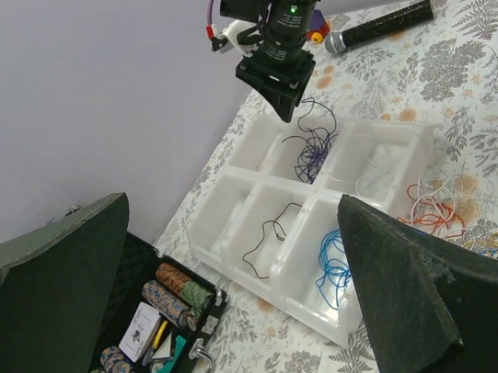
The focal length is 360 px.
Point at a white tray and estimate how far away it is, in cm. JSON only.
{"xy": [376, 158], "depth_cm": 62.6}
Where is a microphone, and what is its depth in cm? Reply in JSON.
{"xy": [419, 13], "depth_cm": 73.6}
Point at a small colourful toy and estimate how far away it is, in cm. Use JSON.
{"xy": [318, 25], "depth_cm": 91.6}
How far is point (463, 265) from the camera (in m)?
0.076
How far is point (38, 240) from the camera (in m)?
0.092
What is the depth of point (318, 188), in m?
0.566
